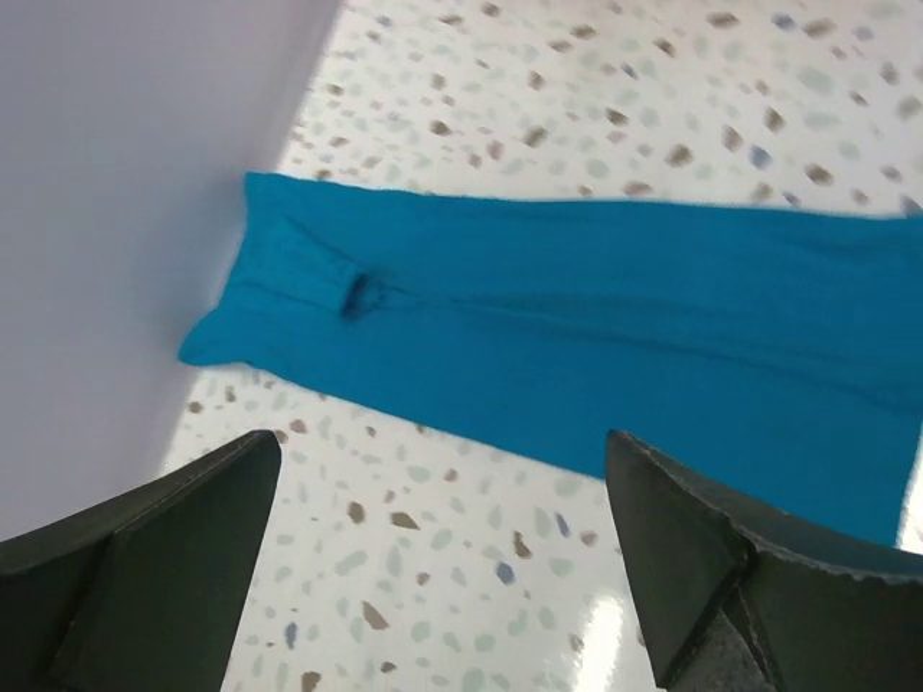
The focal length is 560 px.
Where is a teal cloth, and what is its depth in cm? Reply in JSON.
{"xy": [747, 339], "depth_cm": 37.6}
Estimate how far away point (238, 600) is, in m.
0.12
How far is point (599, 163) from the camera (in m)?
0.46
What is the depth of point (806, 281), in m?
0.37
